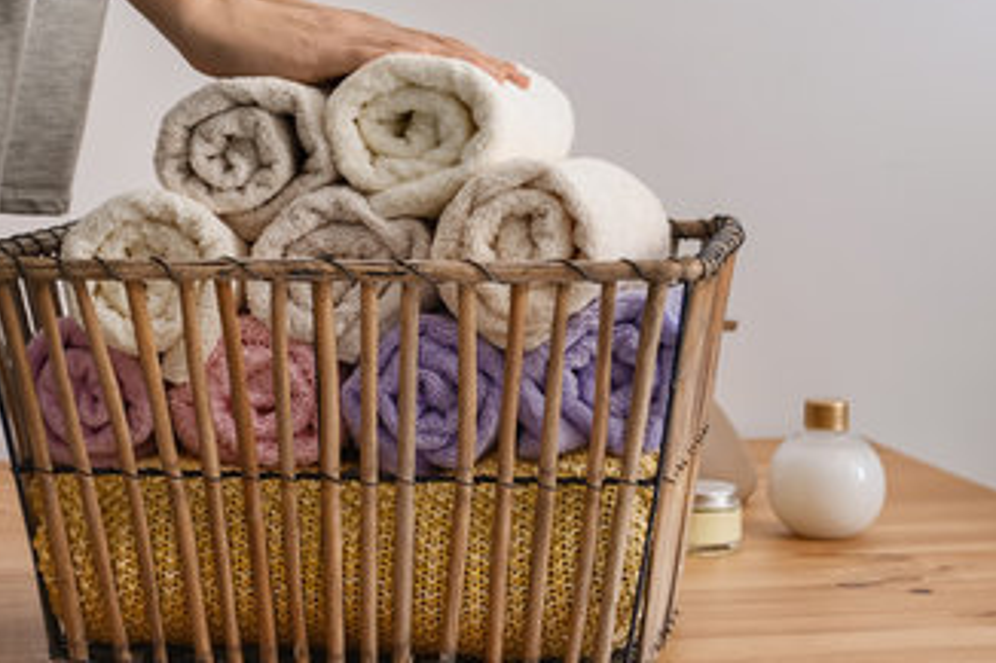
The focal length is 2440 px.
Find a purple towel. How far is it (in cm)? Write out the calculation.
Location: (591, 368)
Edges: (520, 450), (682, 300)
Apparent size = sqrt((682 - 520)**2 + (450 - 300)**2) = 221 px
Real size ~ 12.3 cm
Depth = focal length * real size / apparent size = 2440 * 12.3 / 221 = 135.8 cm
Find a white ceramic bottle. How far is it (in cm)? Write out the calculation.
Location: (826, 475)
Edges: (823, 401), (829, 536)
Apparent size = sqrt((829 - 823)**2 + (536 - 401)**2) = 135 px
Real size ~ 10.6 cm
Depth = focal length * real size / apparent size = 2440 * 10.6 / 135 = 191.6 cm
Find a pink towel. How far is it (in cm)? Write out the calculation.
Location: (255, 398)
Edges: (175, 420), (316, 383)
Apparent size = sqrt((316 - 175)**2 + (420 - 383)**2) = 146 px
Real size ~ 8.2 cm
Depth = focal length * real size / apparent size = 2440 * 8.2 / 146 = 137.0 cm
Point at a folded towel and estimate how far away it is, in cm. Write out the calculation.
Location: (438, 126)
Edges: (331, 139), (572, 114)
Apparent size = sqrt((572 - 331)**2 + (139 - 114)**2) = 242 px
Real size ~ 14.0 cm
Depth = focal length * real size / apparent size = 2440 * 14.0 / 242 = 141.2 cm
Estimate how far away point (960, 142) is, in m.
2.415
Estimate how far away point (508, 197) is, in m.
1.354
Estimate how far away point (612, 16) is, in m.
2.354
